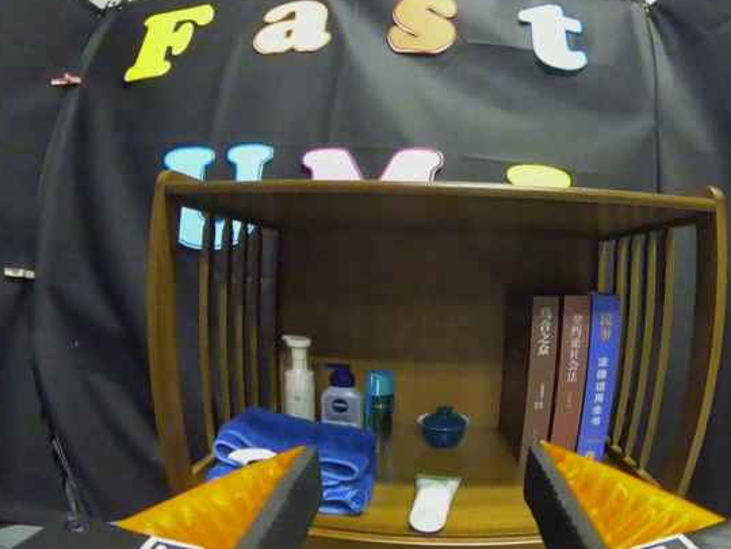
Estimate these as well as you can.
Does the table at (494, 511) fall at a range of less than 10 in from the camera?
No
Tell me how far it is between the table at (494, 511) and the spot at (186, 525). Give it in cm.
About 43.2 cm.
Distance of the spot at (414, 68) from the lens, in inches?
43.4 in from the camera.
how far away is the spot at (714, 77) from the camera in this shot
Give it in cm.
It's about 79.2 cm away.
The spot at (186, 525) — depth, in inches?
I'd estimate 3.4 in.
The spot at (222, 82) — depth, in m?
The camera is 1.138 m from the spot at (222, 82).
